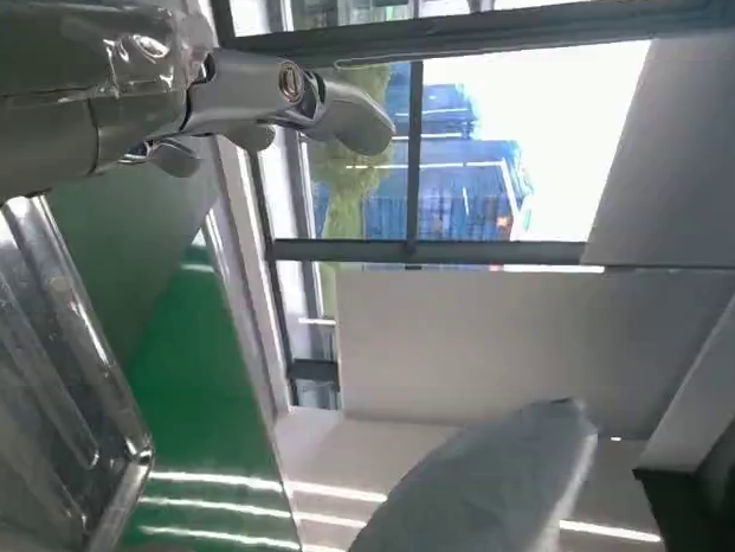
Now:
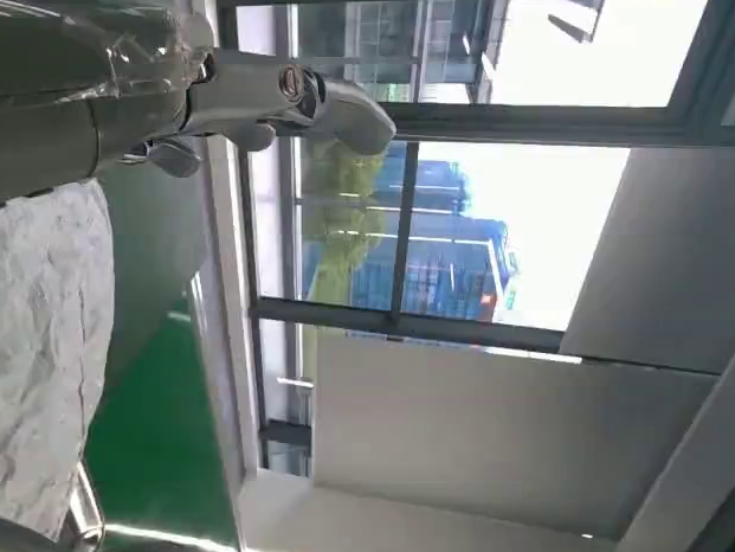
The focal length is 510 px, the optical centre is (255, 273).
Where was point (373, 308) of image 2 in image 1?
[389, 239]
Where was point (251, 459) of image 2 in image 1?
[282, 398]
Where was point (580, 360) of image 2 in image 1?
[602, 269]
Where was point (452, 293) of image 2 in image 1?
[467, 218]
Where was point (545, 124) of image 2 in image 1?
[554, 27]
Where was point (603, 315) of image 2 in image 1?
[623, 222]
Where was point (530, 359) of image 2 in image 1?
[551, 273]
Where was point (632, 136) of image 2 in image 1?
[649, 27]
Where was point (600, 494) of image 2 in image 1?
[627, 398]
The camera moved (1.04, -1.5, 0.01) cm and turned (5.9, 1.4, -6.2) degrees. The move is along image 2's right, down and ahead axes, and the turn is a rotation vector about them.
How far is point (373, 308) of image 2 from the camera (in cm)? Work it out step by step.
Match in image 1: (389, 239)
Lens distortion: small
Corrected for the turn = (389, 239) rotated by (-5.9, -1.4, 6.2) degrees = (376, 305)
Disparity in x = 376 - 373 = 3 px, too small to triangulate
Estimated depth ≈ 297.9 cm
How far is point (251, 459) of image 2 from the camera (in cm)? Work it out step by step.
Match in image 1: (282, 398)
Lens distortion: small
Corrected for the turn = (282, 398) rotated by (-5.9, -1.4, 6.2) degrees = (253, 457)
Disparity in x = 253 - 251 = 2 px, too small to triangulate
Estimated depth ≈ 354.9 cm
